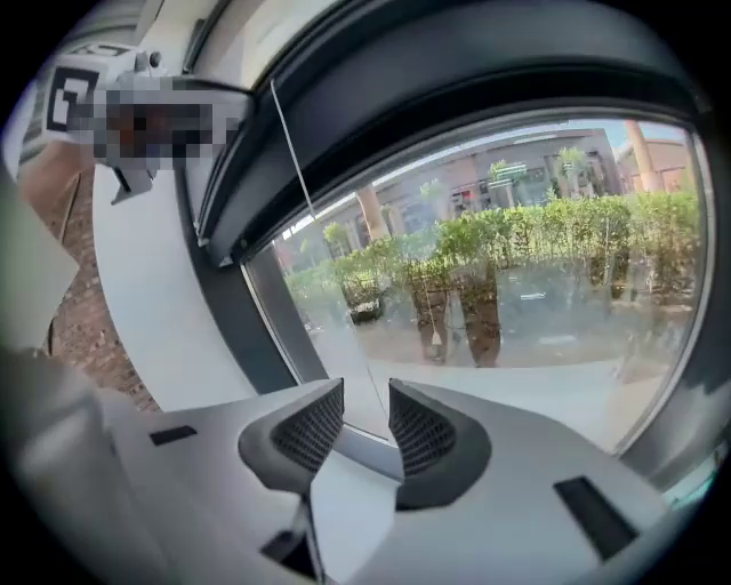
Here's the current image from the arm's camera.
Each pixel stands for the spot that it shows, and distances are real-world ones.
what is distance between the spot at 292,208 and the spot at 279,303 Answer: 35.1 cm
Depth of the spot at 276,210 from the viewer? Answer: 22.6 cm
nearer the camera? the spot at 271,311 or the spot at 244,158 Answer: the spot at 244,158
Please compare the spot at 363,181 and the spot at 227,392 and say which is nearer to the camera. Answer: the spot at 363,181
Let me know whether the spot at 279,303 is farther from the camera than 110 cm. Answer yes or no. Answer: no
